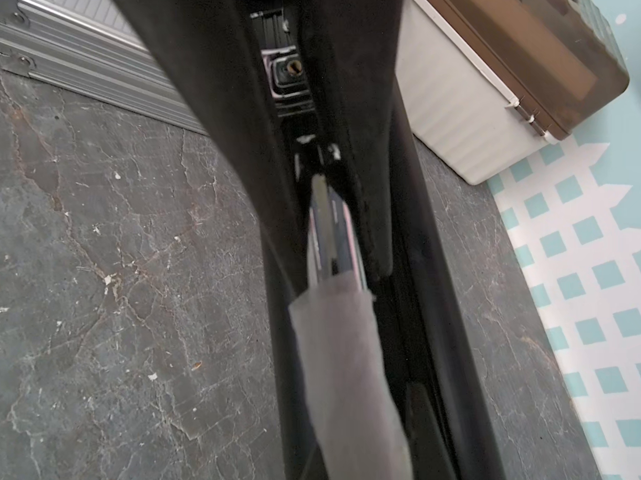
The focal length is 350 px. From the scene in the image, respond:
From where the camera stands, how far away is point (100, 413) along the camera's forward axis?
8.80 inches

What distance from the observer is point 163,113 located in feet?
0.970

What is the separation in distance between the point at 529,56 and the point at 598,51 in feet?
0.209

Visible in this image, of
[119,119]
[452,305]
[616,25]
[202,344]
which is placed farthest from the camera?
[616,25]

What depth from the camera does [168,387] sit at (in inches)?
9.54

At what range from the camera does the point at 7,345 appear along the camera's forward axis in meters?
0.217

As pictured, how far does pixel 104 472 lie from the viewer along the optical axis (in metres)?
0.215

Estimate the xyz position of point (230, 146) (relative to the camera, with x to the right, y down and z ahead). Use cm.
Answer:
(-1.5, -1.6, 6.5)

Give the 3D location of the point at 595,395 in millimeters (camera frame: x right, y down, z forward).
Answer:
(377, 200, 445)

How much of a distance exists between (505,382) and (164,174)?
39.8cm

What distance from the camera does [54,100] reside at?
273 millimetres

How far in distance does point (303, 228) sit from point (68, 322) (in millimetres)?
215

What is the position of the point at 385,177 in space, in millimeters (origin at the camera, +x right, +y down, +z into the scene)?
(14, -13, 73)

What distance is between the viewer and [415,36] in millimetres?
361

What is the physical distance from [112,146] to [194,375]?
0.543 ft

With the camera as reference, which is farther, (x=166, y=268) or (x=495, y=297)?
(x=495, y=297)

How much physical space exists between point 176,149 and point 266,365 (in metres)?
0.176

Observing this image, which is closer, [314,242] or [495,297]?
[314,242]

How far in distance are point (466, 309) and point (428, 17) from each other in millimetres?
301

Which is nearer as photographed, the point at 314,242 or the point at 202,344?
the point at 314,242

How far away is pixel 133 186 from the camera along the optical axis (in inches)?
10.88

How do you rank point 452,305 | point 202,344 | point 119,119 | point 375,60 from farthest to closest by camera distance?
point 119,119
point 202,344
point 452,305
point 375,60

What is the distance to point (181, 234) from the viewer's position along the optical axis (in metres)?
0.279
